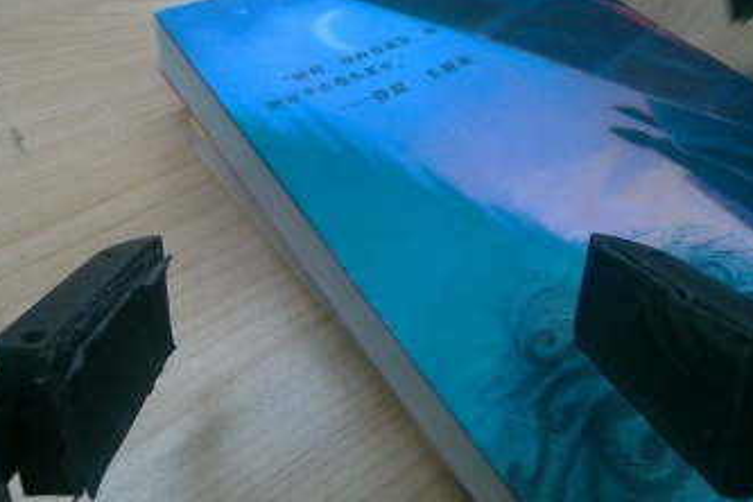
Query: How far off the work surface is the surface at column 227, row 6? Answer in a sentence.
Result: It's 3.6 cm up.
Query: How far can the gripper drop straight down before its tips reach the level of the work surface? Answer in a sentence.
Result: The tips are 3.7 cm up.
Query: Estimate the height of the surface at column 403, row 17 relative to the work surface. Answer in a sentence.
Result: It's 3.5 cm up.
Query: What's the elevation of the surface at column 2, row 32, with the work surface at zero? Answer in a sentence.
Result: It's 0.0 cm up.
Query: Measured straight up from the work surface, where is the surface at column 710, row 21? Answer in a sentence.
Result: It's 0.0 cm up.
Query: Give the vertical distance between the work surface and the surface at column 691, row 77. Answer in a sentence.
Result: It's 3.4 cm up.
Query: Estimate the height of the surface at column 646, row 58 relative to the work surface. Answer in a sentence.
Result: It's 3.4 cm up.
